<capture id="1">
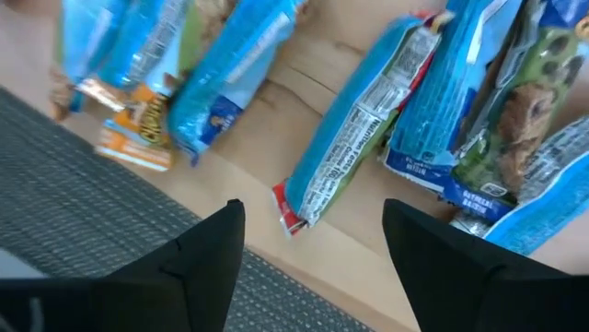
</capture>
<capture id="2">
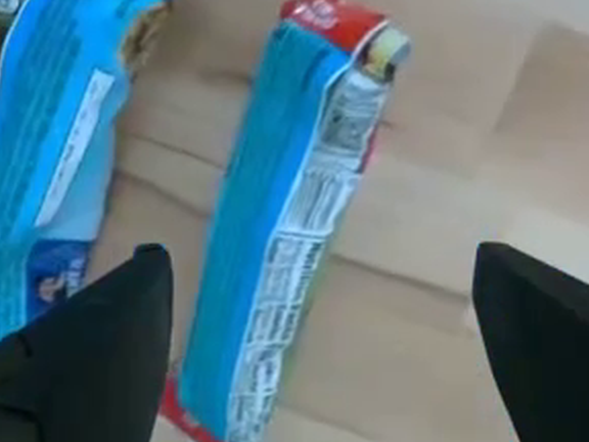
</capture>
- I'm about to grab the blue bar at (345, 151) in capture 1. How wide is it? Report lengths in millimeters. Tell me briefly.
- It measures about 30 mm.
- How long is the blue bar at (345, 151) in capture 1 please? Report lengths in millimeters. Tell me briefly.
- I'd say 124 mm.
